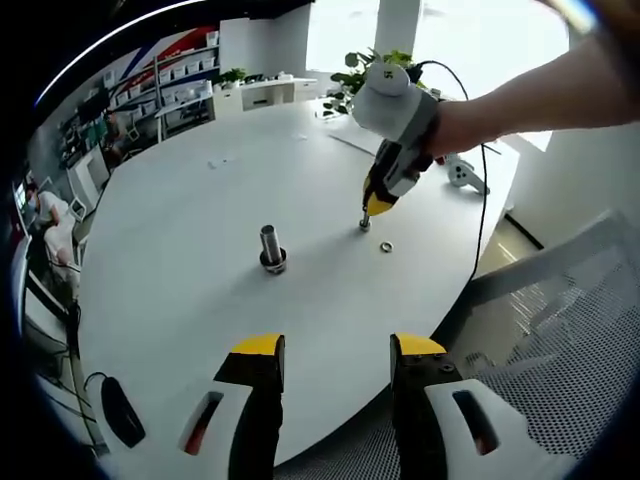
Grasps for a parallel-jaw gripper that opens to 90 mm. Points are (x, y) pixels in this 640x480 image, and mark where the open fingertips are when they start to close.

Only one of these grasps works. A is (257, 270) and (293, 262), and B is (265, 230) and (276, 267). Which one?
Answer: B

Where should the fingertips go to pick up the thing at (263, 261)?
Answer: [[254, 252], [287, 244]]

